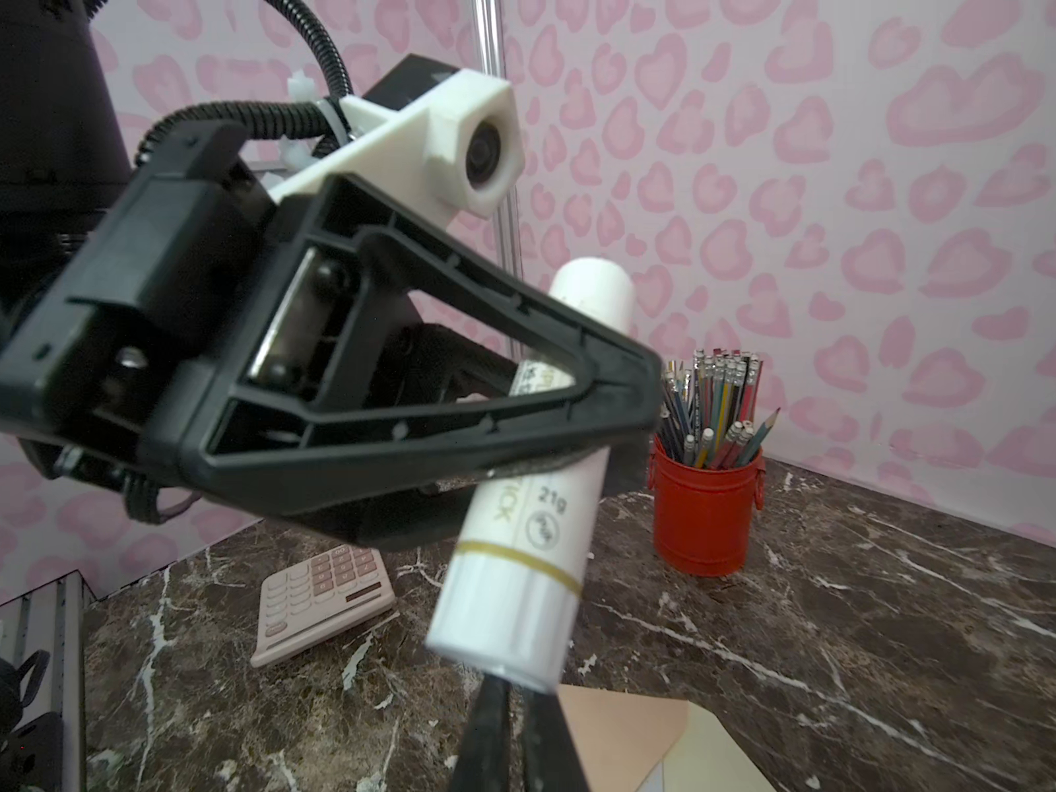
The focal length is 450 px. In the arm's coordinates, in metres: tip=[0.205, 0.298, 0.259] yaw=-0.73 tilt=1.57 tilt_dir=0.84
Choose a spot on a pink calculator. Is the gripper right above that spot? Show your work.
Pink calculator: at (322, 597)
Spot straight below the gripper: (508, 651)
Error right in the picture: about -0.210 m
Error up in the picture: about 0.241 m
Picture right, in the arm's axes = (cos(yaw), sin(yaw)) = (cos(-0.73), sin(-0.73)) = (0.745, -0.667)
Picture up, in the arm's axes = (-sin(yaw), cos(yaw)) = (0.667, 0.745)
Move = error right * picture right + error up * picture up = -0.210 * (0.745, -0.667) + 0.241 * (0.667, 0.745) = (0.004, 0.320) m
New position = tip + move = (0.205, 0.298) + (0.004, 0.320) = (0.209, 0.618) m
Length of the move = sqrt(0.004^2 + 0.320^2) = 0.320 m
Lined up (within 0.02 m)? 0.320 >= 0.02, so no
